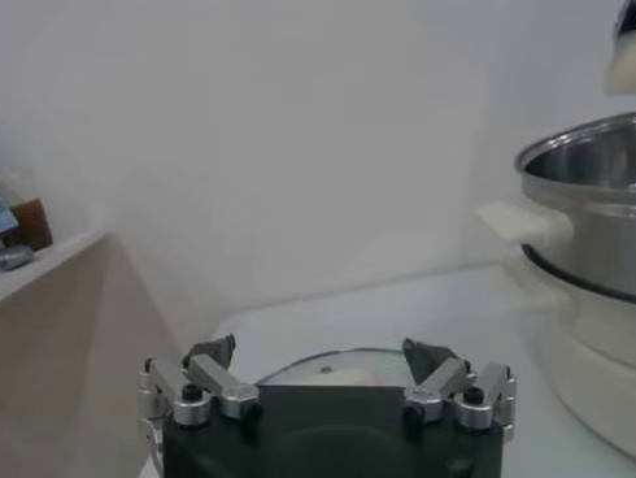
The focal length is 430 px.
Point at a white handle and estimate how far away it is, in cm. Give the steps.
Pixel: (531, 225)
Endpoints: (483, 220), (571, 229)
Apparent span = √((571 - 483)² + (229 - 220)²) = 88 px
Physical span ≈ 6.4 cm
Depth = focal length · physical span / apparent span = 430 · 6.4 / 88 = 31.3 cm
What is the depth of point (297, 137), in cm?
66.5
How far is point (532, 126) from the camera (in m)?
0.618
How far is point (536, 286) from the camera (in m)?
0.334
